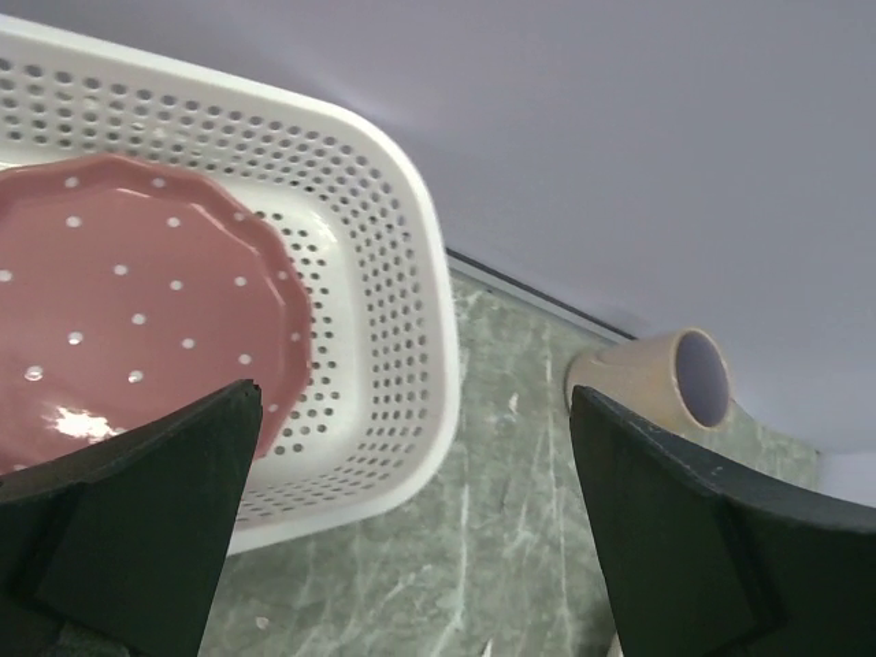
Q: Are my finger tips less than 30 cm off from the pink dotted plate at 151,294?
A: Yes.
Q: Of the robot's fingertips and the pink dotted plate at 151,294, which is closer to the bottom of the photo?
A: The robot's fingertips.
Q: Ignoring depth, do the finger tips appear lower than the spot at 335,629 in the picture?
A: No.
